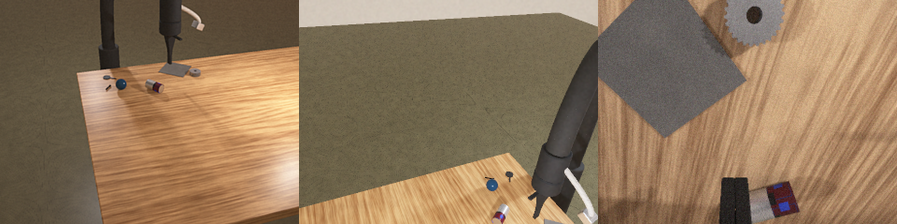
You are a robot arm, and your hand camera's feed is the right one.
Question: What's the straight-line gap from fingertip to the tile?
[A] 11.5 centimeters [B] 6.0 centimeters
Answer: A

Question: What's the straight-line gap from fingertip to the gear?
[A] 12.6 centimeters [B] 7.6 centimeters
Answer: A

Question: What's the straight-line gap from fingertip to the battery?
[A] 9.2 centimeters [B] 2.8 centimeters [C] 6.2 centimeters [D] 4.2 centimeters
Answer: A

